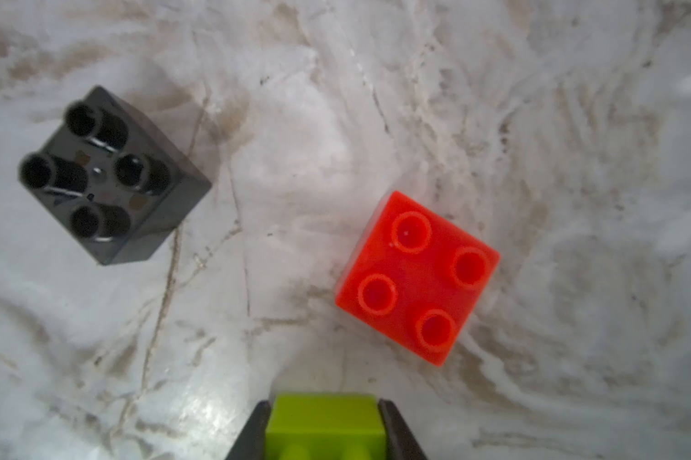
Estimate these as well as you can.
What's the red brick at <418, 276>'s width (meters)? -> ~0.032 meters
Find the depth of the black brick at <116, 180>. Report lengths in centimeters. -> ~7.5 centimeters
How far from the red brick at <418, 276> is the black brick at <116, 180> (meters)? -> ~0.077 meters
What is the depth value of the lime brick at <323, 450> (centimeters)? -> ~7.5 centimeters
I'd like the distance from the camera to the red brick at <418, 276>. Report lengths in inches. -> ~3.0 inches
